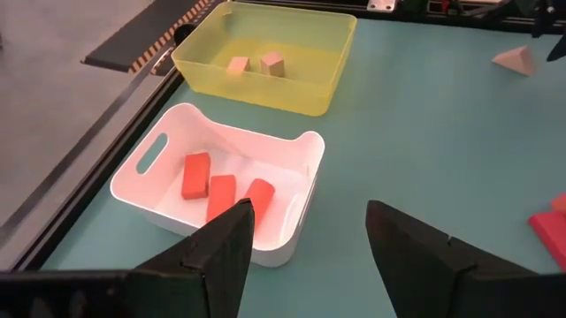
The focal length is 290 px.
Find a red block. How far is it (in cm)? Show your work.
Location: (197, 162)
Endpoints: (183, 174), (209, 177)
Apparent size = √((209 − 183)² + (177 − 174)²) = 26 px
Physical size ≈ 3.5 cm
Depth = focal length × physical size / apparent size = 290 × 3.5 / 26 = 39.0 cm
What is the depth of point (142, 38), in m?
2.22
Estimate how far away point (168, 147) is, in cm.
35.3
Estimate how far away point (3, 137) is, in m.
1.71
